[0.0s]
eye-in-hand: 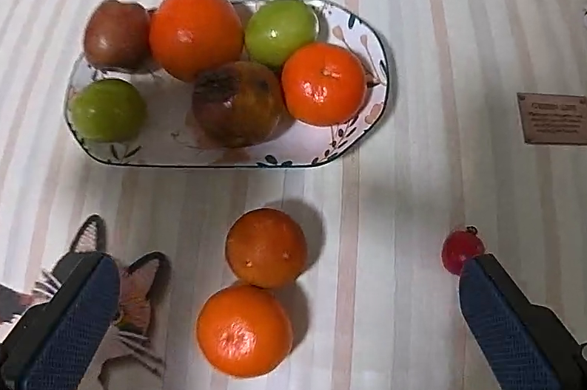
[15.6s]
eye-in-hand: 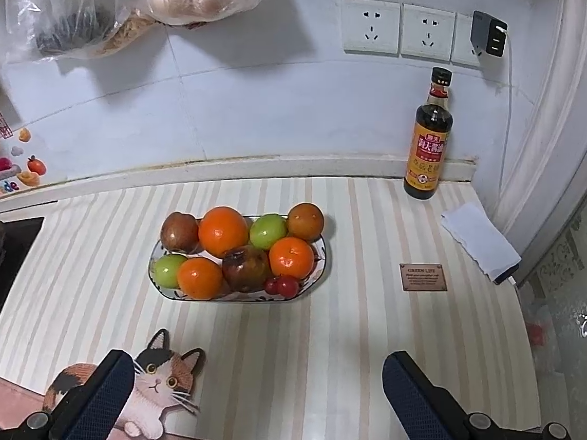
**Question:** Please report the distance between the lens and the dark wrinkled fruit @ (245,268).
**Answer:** Looks like 0.410 meters.

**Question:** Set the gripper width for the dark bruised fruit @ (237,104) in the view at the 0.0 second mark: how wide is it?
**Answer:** Somewhere near 0.064 meters.

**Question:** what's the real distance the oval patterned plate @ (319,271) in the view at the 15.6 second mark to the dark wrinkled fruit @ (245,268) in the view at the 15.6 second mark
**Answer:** Estimated: 0.105 meters.

